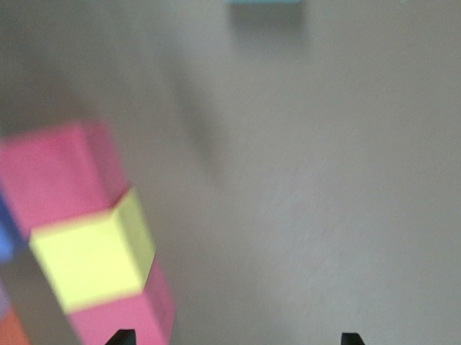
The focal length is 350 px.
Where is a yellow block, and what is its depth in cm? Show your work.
Position in the image: (95, 257)
Edges: (82, 217), (115, 298)
Span in pixels = √((115 − 82)² + (298 − 217)²) = 87 px
Physical span ≈ 6.4 cm
Depth = focal length × physical span ÷ span in pixels = 350 × 6.4 ÷ 87 = 25.7 cm
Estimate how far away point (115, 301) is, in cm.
25.5
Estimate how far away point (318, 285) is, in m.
0.34
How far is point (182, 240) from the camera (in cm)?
31.1
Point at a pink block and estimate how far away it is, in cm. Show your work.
Position in the image: (56, 174)
Edges: (1, 191), (116, 150)
Span in pixels = √((116 − 1)² + (191 − 150)²) = 122 px
Physical span ≈ 8.4 cm
Depth = focal length × physical span ÷ span in pixels = 350 × 8.4 ÷ 122 = 24.1 cm
